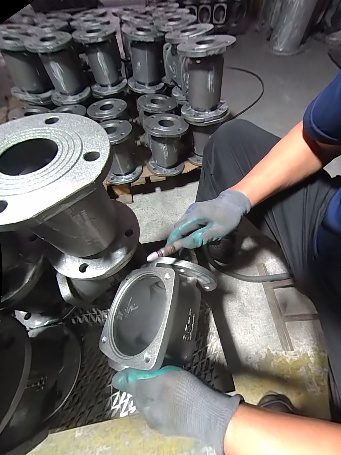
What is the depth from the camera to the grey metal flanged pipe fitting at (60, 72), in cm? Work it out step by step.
Edge pixels: (46, 33), (70, 104)
True size across the view ~ 30.3 cm
Size in pixels = sqrt((70 - 46)**2 + (104 - 33)**2) = 75 px
Focal length ~ 180 px
Distance = focal length * true size / size in pixels = 180 * 30.3 / 75 = 72.7 cm
